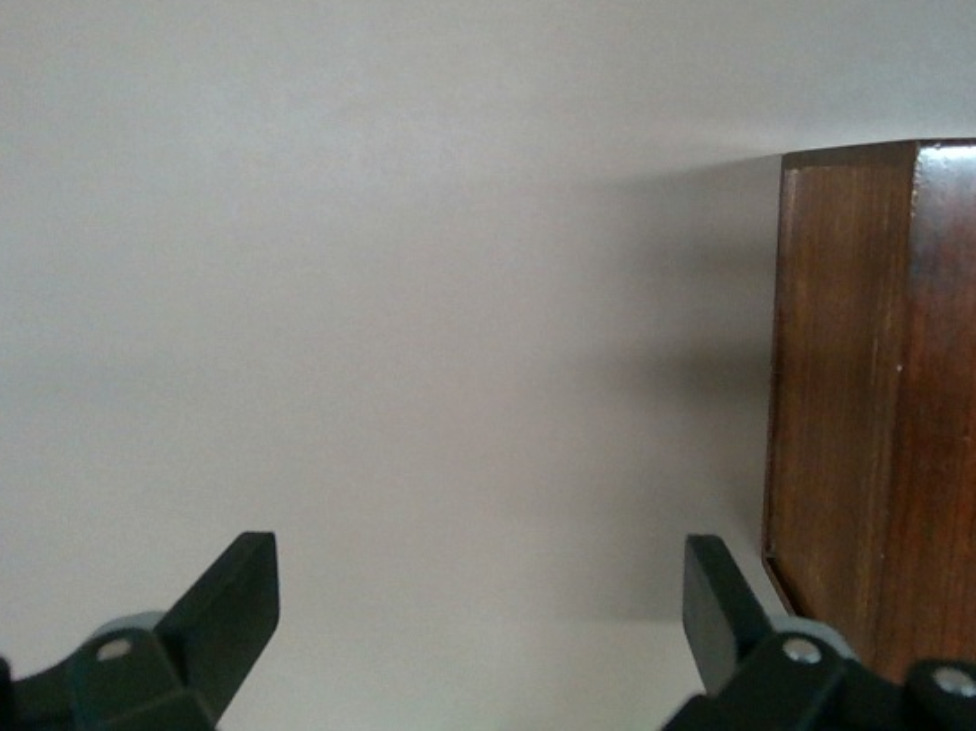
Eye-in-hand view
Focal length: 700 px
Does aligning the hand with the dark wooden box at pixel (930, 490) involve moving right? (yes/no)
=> yes
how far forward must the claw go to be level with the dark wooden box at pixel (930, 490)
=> about 8 inches
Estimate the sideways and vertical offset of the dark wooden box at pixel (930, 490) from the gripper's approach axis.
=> 9 inches to the right / 2 inches down
